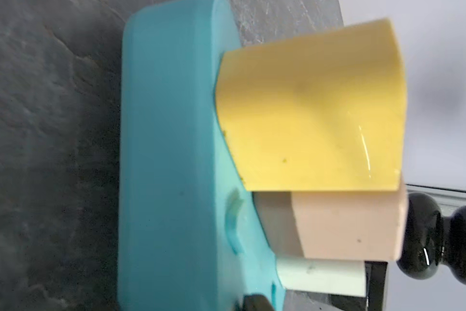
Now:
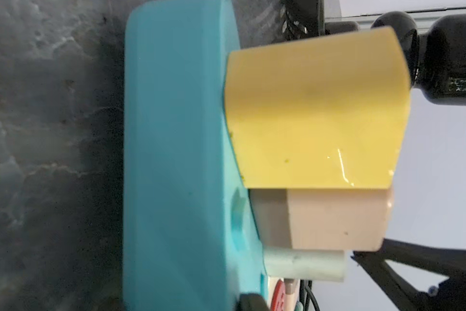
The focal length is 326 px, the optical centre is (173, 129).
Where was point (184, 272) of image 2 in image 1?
moved
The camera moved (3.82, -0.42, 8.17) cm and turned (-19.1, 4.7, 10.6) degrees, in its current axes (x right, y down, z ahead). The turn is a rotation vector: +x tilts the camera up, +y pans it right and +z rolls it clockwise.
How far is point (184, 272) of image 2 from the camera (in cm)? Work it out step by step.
In image 1: it moved, so can't triangulate
Depth by eye: about 8.0 cm
